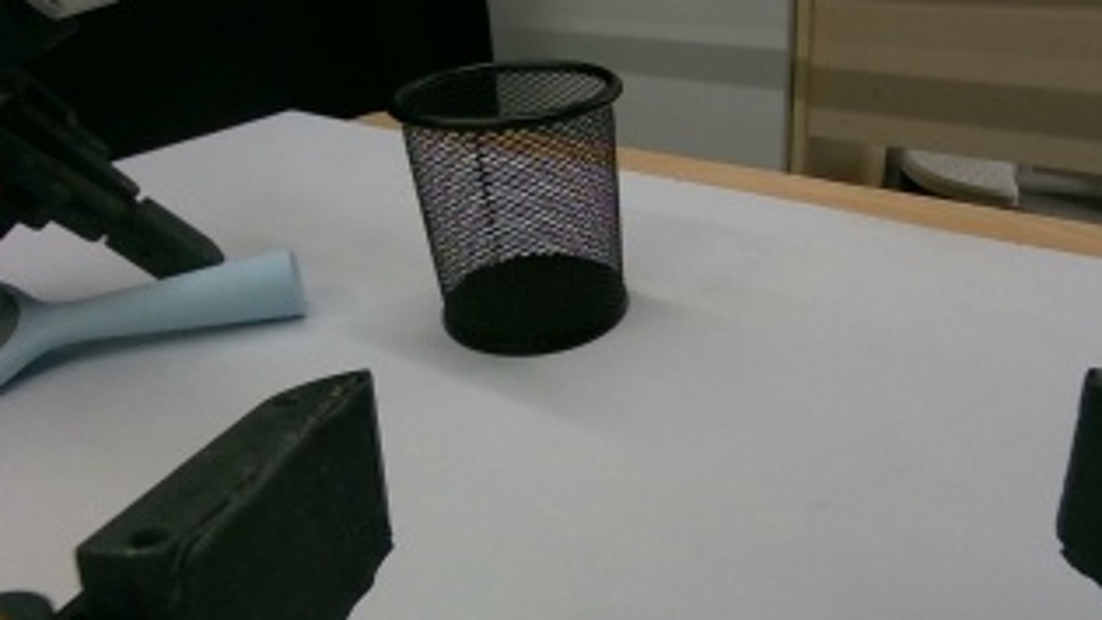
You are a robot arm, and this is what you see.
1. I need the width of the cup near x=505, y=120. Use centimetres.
About 7.7 centimetres, judging by the image.
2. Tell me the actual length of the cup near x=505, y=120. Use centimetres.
I'd say 12.4 centimetres.
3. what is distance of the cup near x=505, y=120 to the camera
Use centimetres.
Its depth is about 26.3 centimetres.
